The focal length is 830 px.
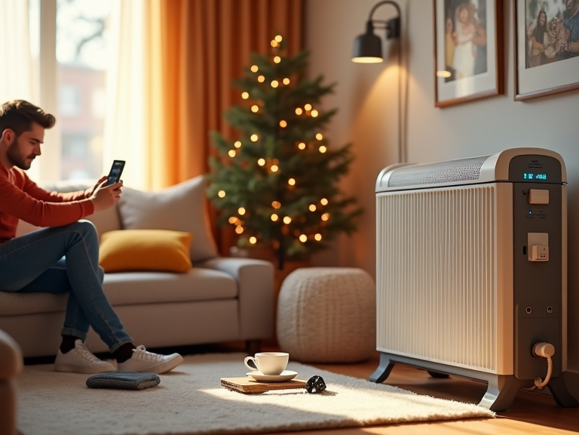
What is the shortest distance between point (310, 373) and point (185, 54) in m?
2.22

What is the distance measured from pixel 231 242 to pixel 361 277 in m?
1.30

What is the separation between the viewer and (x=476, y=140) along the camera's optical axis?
3.56 metres

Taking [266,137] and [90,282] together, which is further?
[266,137]

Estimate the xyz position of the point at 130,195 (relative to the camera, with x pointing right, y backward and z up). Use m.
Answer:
(-0.82, -4.26, 0.11)

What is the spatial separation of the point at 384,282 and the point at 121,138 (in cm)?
202

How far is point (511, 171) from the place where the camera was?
2.77 m

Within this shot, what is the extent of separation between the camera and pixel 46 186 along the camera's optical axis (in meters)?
4.05

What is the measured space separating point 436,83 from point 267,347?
159 centimetres

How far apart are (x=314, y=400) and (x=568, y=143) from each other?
1314 mm

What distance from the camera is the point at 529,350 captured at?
110 inches

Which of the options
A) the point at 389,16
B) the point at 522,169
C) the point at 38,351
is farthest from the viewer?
the point at 389,16

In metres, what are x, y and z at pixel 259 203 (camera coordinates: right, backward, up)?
(-0.16, -4.32, 0.07)

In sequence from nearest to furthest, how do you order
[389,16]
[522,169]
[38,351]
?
[522,169] → [38,351] → [389,16]

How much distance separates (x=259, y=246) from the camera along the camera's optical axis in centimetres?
437

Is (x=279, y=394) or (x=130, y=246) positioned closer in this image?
(x=279, y=394)

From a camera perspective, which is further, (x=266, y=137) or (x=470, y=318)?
(x=266, y=137)

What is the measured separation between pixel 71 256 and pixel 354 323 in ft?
4.34

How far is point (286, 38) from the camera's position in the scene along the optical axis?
5.01 metres

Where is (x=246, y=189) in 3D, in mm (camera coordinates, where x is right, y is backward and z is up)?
(-225, -4292, 147)

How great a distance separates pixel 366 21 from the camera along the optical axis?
433cm

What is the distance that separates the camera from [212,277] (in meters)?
3.88

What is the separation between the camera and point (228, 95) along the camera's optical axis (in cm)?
495
